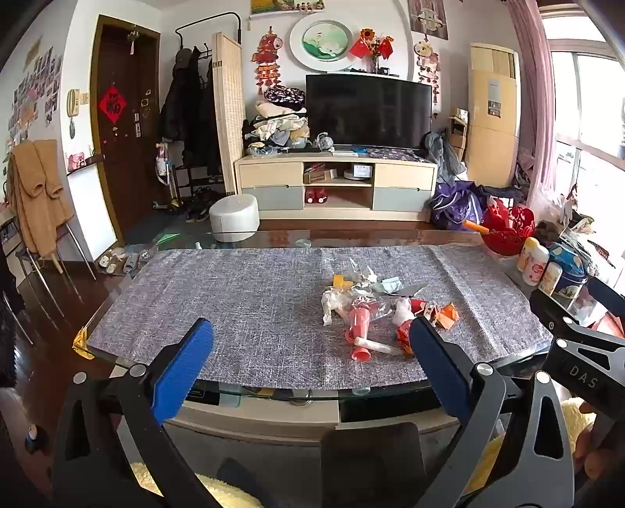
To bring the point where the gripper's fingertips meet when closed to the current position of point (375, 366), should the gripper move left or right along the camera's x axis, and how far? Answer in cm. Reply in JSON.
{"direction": "right", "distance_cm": 9.7}

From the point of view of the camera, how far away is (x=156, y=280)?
0.52 metres

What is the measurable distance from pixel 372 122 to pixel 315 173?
0.70 meters

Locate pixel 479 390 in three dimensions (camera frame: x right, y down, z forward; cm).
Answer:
(5.4, 4.5, 5.4)

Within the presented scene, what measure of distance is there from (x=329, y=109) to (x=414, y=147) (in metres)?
0.81

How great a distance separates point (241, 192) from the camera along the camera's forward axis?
170.4 cm

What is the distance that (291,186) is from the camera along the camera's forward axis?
168.9cm

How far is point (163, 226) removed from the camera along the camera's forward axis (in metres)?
1.79

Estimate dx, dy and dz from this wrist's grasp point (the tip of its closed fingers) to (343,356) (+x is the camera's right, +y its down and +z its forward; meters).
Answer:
(0.047, 0.132, 0.223)

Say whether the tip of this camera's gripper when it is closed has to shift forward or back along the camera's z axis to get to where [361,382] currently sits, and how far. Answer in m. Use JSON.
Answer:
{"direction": "forward", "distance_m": 0.180}

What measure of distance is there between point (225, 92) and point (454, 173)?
6.040 feet

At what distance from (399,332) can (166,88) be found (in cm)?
269.0

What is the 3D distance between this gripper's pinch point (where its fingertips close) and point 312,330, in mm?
292

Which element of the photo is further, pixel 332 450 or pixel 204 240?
pixel 204 240

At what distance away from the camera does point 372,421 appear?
396 mm

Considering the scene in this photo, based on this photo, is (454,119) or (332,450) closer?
(332,450)

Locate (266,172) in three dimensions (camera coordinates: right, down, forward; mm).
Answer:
(-335, -565, 1636)

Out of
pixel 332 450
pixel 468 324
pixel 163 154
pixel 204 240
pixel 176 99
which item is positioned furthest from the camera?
pixel 163 154

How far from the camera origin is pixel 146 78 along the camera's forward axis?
59.30 inches

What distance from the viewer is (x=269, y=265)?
1.896 ft

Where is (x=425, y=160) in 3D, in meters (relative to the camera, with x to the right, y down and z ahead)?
(0.847, -0.687, 1.590)

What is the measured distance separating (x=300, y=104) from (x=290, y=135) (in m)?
0.28

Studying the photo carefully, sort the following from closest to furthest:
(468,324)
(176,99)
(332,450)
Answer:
(332,450), (468,324), (176,99)

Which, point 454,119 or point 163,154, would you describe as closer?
point 454,119

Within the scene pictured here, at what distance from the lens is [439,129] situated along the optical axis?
183.8 centimetres

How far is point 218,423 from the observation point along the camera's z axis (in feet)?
1.44

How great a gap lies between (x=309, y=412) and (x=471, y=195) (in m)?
1.85
